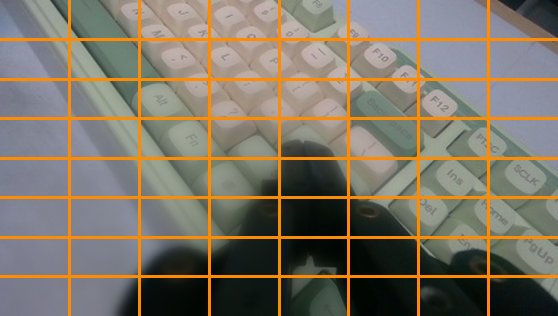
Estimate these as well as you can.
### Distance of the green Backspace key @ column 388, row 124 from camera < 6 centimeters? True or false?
False

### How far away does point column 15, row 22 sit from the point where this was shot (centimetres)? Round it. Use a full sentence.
The depth of point column 15, row 22 is 16 centimeters.

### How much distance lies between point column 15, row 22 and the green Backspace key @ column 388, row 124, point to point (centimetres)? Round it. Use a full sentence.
Taking depth into account, point column 15, row 22 and the green Backspace key @ column 388, row 124 are 21 centimeters apart.

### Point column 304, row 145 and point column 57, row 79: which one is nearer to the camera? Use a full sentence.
Of point column 304, row 145 and point column 57, row 79, the camera is closer to point column 304, row 145.

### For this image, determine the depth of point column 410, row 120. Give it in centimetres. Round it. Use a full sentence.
The depth at point column 410, row 120 is 13 centimeters.

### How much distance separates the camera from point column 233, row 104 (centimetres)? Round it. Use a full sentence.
The estimated depth of point column 233, row 104 from the camera is 12 centimeters.

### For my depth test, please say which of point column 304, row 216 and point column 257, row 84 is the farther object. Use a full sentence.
Seen from the camera, of point column 304, row 216 and point column 257, row 84 the further one is point column 257, row 84.

